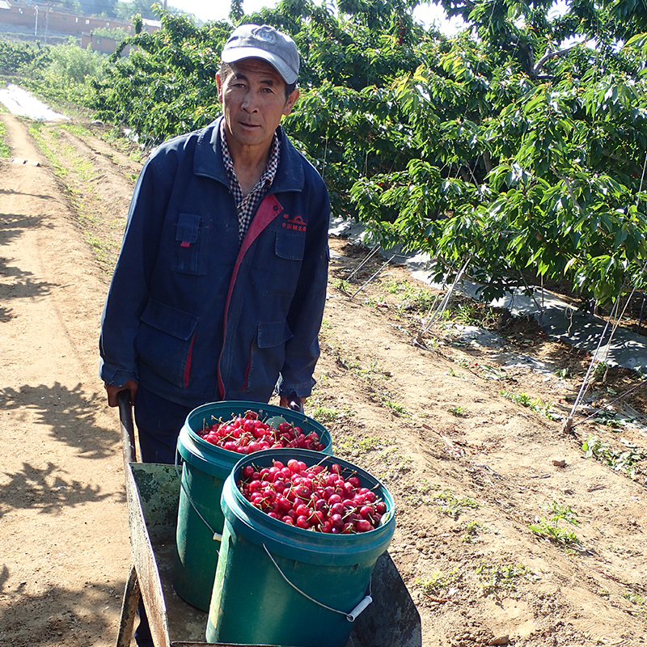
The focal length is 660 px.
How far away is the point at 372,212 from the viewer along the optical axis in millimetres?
10312

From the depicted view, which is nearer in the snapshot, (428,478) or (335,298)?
(428,478)

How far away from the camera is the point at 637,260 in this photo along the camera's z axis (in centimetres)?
586

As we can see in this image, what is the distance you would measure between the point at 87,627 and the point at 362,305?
6533 mm

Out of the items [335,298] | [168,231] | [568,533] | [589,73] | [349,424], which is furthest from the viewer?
[335,298]

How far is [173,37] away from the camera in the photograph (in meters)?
22.3

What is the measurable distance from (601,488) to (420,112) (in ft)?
18.4

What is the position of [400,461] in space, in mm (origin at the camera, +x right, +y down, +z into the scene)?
(528, 942, 4508)

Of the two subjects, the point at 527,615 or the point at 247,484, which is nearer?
the point at 247,484

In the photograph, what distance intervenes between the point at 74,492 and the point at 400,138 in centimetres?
821

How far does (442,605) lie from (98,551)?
1.91m

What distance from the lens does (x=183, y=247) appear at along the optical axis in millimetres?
2391

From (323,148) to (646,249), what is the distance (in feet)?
28.0

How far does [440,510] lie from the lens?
157 inches

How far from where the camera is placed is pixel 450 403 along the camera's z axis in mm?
6062

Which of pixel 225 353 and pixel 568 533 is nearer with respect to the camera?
pixel 225 353

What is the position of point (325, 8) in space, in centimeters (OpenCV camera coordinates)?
(5, -720, 1508)

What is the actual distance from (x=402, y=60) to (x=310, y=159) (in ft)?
9.52

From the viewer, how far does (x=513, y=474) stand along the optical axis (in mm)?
5012

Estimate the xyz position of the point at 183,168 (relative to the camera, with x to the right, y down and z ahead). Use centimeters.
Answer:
(-51, -56, 240)

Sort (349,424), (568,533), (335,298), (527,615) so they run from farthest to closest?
(335,298) → (349,424) → (568,533) → (527,615)

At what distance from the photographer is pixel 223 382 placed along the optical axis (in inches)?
99.2

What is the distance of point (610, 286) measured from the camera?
6082 millimetres
